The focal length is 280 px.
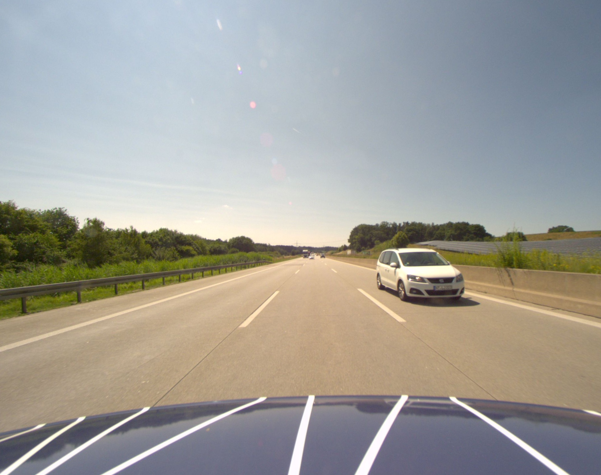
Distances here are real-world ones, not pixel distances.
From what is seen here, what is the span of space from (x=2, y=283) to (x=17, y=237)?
1026 inches

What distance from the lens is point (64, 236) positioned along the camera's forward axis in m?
40.8

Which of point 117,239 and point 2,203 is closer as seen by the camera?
point 2,203

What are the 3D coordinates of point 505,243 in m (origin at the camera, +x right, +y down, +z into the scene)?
(7.44, 0.22, 9.68)

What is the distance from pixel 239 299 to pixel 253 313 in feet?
9.95

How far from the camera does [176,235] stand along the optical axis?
79.5m

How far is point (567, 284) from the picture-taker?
21.1 ft

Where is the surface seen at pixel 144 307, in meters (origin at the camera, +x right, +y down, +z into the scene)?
(-5.47, 2.47, 9.74)

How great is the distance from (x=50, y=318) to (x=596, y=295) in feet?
46.4

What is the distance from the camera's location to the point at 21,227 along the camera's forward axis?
3416 cm

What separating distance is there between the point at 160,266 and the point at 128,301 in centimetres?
1305

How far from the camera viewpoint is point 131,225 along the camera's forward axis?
4676 cm

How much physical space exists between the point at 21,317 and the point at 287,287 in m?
9.65

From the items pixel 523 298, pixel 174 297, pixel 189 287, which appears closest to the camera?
pixel 523 298

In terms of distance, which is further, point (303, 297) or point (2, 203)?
point (2, 203)

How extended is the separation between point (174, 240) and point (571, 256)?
83294 mm

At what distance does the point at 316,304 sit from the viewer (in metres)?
8.90

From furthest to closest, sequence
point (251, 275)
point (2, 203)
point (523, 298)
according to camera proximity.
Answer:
point (2, 203) > point (251, 275) > point (523, 298)

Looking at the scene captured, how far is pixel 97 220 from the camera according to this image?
3828 cm

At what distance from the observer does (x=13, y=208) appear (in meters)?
34.6

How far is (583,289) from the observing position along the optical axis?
6.01 metres

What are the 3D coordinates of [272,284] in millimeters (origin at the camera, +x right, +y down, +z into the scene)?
(-1594, 2744, 15719)

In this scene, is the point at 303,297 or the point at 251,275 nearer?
the point at 303,297
